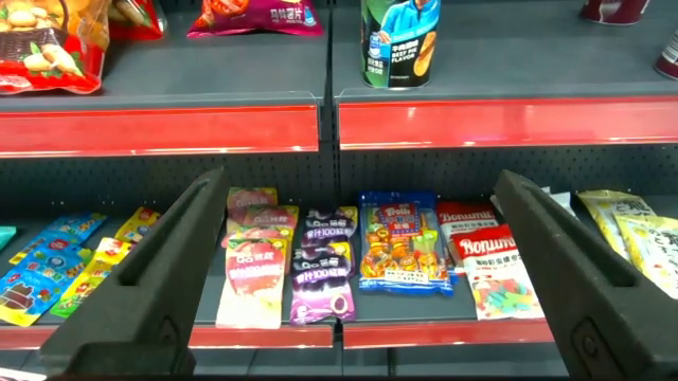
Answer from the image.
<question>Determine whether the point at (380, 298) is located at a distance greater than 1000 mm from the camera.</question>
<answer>No</answer>
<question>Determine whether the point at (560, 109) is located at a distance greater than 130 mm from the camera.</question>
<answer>Yes</answer>
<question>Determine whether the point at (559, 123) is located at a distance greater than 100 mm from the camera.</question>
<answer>Yes</answer>
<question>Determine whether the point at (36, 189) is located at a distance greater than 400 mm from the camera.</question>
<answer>Yes</answer>
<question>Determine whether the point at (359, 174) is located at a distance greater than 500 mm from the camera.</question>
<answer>Yes</answer>
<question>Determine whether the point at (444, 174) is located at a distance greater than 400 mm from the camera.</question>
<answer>Yes</answer>
